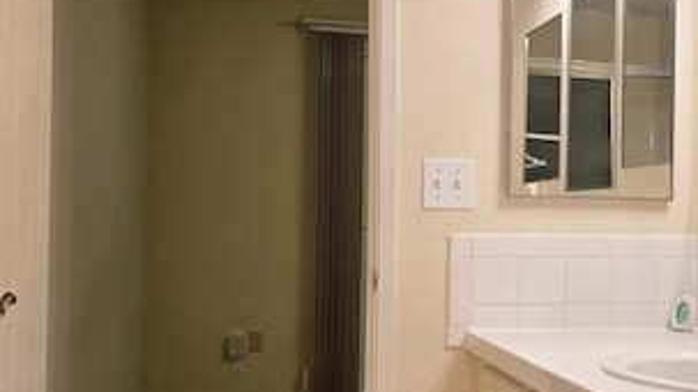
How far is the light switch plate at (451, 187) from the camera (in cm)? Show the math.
Edge pixels: (448, 158), (448, 210)
Real size ≈ 11.8 cm
Apparent size = 210 − 158 = 52 px
Focal length ≈ 860 px
Distance from the camera = focal length × real size / apparent size = 860 × 11.8 / 52 = 195.2 cm
